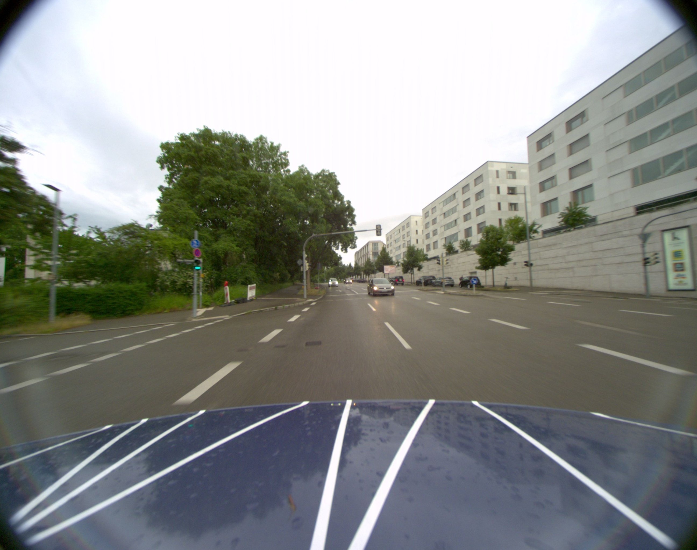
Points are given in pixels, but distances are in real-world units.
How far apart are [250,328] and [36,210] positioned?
11108 mm

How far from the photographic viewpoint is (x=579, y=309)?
10336mm

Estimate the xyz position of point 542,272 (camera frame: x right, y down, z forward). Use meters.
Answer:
(22.17, -0.63, 28.22)

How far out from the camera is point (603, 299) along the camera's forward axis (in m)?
15.3

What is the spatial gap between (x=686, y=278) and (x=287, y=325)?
90.7ft

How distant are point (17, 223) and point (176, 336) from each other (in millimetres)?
8104

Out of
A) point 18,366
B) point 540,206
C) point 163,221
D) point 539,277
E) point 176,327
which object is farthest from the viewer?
point 540,206

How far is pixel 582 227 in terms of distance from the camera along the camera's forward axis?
2859 centimetres

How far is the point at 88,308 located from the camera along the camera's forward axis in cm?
1256

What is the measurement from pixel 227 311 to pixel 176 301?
3.39 meters

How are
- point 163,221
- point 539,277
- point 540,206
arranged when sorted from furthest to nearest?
1. point 540,206
2. point 539,277
3. point 163,221

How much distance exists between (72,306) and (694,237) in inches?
1516

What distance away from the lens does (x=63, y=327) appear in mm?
9841

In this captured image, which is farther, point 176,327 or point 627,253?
point 627,253

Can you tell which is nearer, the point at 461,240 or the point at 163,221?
the point at 163,221

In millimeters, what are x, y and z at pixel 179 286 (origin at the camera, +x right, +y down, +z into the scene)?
(-10399, 514, 14926)

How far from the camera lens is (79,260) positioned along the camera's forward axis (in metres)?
13.6

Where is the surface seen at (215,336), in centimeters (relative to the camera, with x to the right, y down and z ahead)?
(-426, 185, 776)

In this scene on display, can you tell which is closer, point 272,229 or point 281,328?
point 281,328

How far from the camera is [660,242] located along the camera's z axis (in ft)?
61.2

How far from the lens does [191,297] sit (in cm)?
1618

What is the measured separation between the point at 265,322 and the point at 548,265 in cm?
3129

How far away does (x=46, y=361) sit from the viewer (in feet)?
18.7
